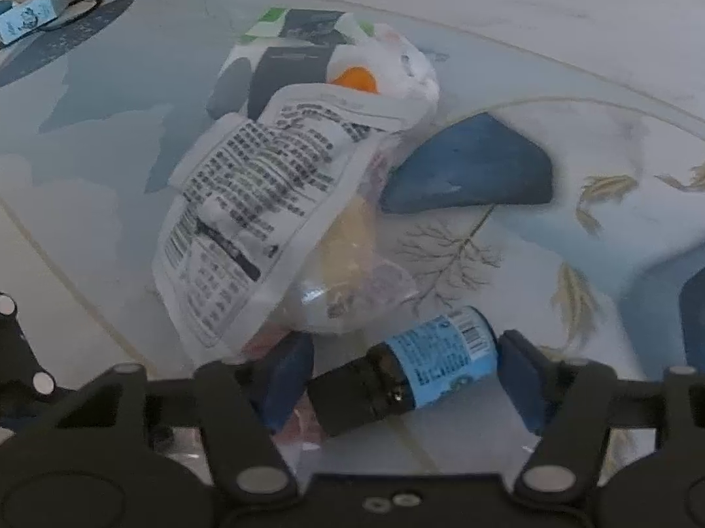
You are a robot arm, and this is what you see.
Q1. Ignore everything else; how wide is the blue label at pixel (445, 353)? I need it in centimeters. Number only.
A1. 3.0

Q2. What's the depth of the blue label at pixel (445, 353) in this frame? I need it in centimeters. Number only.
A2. 14.4

